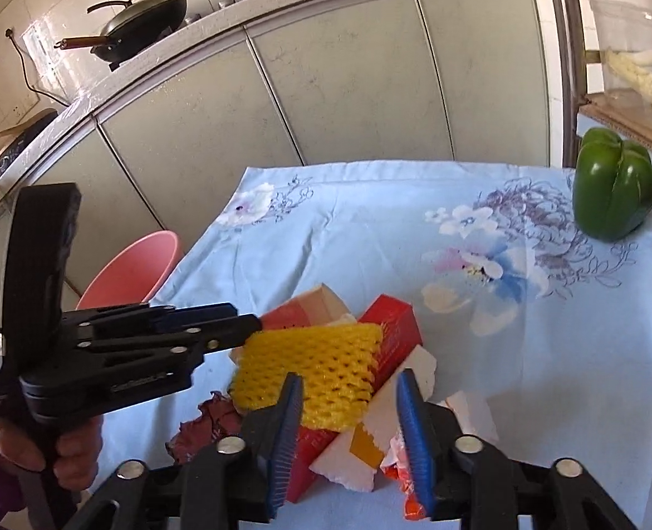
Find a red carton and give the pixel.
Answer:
(392, 338)

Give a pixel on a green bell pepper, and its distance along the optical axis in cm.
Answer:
(615, 193), 18.3 cm

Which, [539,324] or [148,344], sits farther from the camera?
[539,324]

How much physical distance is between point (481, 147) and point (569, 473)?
0.997 m

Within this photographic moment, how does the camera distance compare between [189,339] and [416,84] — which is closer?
[189,339]

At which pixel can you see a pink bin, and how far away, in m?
(136, 271), 0.533 m

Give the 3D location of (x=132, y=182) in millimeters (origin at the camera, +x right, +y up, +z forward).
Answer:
(-481, 212, 743)

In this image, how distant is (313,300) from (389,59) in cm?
72.3

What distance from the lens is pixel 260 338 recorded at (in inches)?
7.93

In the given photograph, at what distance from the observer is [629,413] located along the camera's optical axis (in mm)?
128

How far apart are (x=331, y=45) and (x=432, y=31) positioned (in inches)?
10.03

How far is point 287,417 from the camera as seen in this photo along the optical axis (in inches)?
3.75

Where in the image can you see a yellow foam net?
[314, 371]

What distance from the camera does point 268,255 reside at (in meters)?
0.364

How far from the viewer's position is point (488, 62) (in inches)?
28.71

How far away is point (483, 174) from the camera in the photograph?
0.322 meters

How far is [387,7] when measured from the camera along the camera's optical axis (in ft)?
2.037

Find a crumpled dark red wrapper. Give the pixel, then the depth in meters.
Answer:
(203, 427), 0.181 meters

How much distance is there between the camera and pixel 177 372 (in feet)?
0.472

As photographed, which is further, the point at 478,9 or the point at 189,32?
the point at 478,9

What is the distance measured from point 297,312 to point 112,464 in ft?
0.742

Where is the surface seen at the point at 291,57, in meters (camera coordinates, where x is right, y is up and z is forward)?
(-0.082, 0.463, 0.665)
